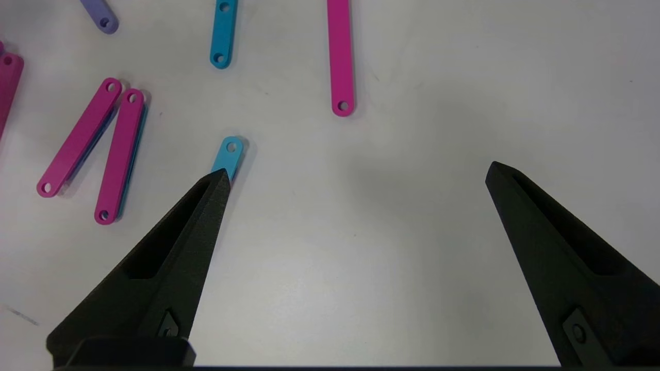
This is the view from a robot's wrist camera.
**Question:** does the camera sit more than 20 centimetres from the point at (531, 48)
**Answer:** yes

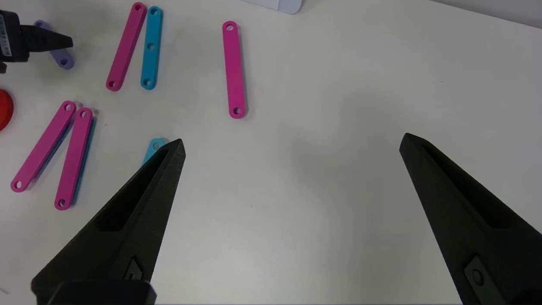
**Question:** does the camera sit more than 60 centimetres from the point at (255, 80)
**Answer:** no

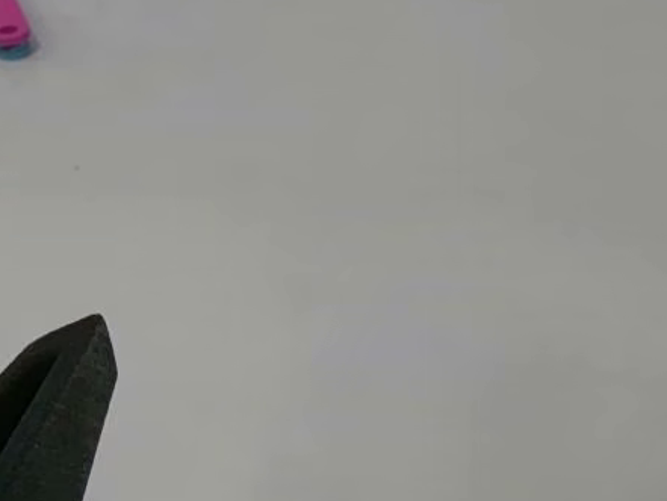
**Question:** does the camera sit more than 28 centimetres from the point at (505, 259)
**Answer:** yes

